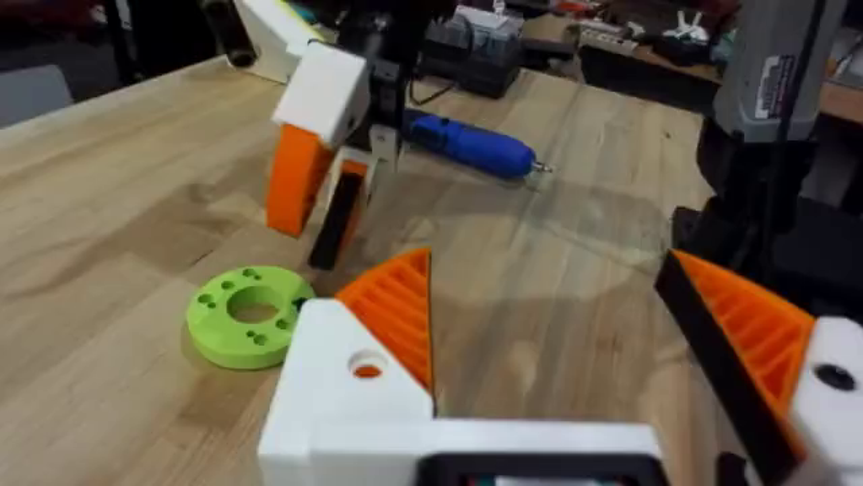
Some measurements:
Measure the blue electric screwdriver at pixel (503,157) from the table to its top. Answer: 1.6 inches.
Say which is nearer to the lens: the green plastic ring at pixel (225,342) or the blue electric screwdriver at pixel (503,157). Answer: The green plastic ring.
